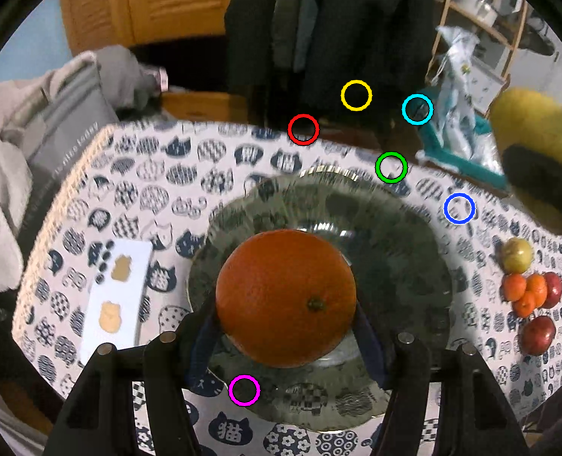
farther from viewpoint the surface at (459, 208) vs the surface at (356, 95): The surface at (356, 95)
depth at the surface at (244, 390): 6.1 in
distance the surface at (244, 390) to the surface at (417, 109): 24.7 in
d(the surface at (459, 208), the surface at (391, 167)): 4.6 in
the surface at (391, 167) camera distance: 11.4 in
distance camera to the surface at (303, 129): 27.8 in
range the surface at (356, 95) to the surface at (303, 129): 9.3 in
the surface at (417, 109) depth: 17.3 in
